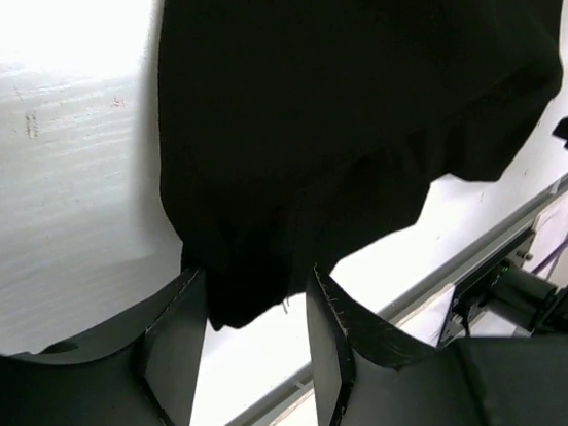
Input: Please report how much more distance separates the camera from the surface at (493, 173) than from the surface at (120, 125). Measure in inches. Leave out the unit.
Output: 7.8
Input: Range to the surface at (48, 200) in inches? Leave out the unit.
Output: 4.9
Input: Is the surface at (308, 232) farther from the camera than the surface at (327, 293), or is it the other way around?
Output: surface at (308, 232)
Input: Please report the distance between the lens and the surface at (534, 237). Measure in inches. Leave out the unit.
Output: 21.1
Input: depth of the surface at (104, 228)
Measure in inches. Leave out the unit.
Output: 5.6
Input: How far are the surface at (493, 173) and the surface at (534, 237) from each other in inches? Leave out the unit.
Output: 10.5
